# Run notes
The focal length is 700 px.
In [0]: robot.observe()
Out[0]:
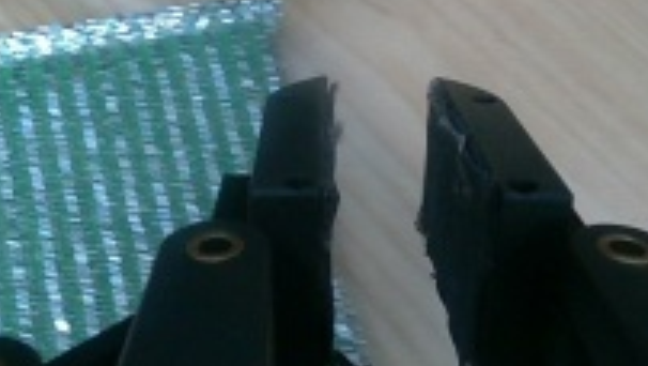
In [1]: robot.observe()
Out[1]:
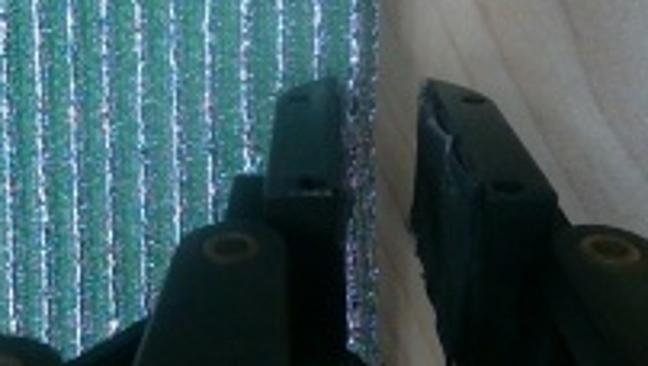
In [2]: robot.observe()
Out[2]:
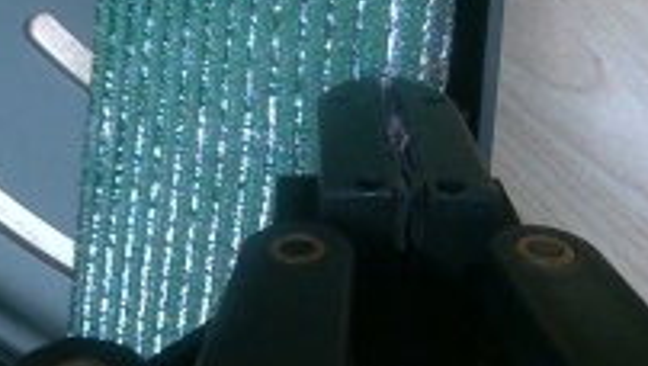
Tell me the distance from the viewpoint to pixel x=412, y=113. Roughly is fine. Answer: approx. 10 centimeters
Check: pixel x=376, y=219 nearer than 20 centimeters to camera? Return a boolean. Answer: true
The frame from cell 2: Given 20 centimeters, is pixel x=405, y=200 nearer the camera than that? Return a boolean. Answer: true
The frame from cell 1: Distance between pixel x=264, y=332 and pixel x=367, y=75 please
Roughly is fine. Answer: approx. 8 centimeters
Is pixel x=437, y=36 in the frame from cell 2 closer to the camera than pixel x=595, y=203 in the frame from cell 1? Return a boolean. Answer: true
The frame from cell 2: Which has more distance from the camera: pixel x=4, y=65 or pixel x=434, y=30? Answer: pixel x=4, y=65
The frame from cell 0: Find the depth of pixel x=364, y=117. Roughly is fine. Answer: approx. 18 centimeters
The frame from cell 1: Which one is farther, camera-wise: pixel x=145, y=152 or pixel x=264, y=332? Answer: pixel x=145, y=152
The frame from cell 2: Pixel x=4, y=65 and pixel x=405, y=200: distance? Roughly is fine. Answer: approx. 13 centimeters
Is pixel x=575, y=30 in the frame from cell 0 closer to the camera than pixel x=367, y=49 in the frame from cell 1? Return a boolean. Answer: false
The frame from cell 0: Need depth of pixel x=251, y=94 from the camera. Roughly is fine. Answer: approx. 16 centimeters
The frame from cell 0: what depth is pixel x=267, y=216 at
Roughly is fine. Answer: approx. 8 centimeters
